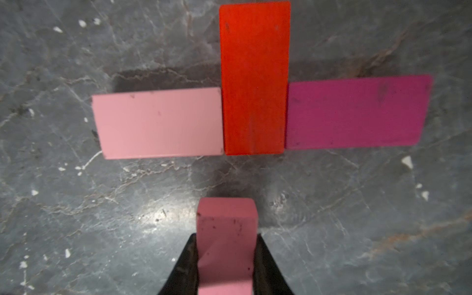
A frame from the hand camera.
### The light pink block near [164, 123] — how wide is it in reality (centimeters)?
The physical width of the light pink block near [164, 123] comes out to 3 centimeters.

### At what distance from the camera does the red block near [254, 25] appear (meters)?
The z-distance from the camera to the red block near [254, 25] is 0.07 meters.

